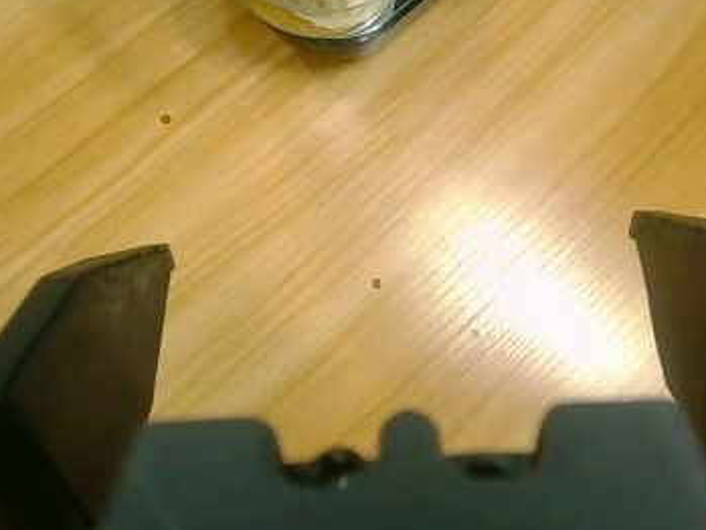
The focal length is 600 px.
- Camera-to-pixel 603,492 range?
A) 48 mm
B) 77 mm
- A
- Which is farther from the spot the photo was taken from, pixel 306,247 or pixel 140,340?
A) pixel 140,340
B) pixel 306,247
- B
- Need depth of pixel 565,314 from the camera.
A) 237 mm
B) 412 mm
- A
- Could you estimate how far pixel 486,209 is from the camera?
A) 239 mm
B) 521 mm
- A
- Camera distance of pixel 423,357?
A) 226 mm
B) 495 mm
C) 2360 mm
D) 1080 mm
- A
